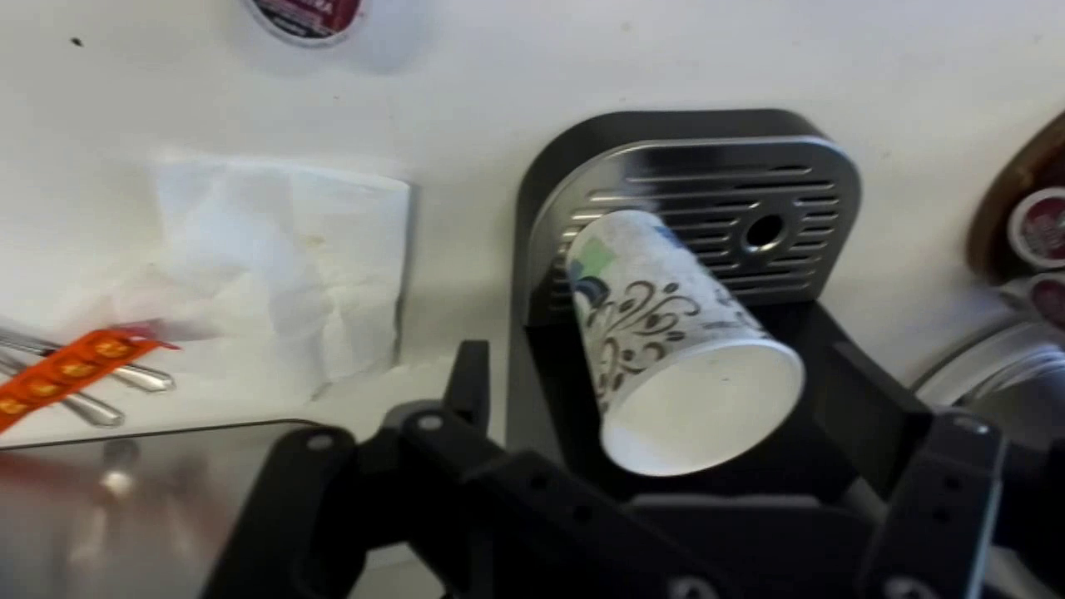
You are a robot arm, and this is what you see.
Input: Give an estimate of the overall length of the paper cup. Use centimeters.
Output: 12.5
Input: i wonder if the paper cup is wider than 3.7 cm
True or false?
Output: True.
